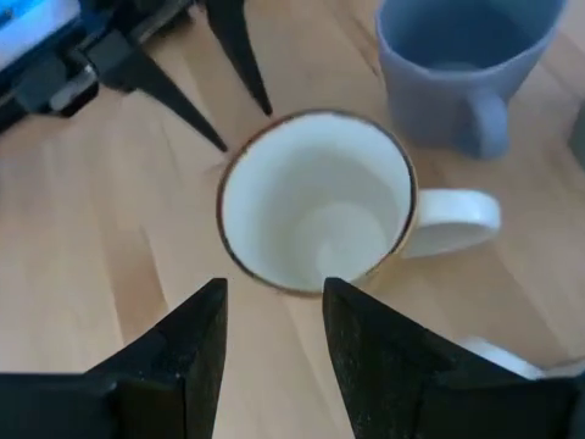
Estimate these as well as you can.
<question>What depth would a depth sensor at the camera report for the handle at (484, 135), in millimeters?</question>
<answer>about 218 mm</answer>
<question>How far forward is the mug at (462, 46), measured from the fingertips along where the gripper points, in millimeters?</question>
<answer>about 188 mm</answer>
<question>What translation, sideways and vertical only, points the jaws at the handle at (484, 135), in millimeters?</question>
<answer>right: 127 mm, up: 27 mm</answer>
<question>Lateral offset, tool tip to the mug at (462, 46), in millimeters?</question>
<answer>right: 139 mm</answer>
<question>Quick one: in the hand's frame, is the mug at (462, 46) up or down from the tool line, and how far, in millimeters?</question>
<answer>up: 77 mm</answer>
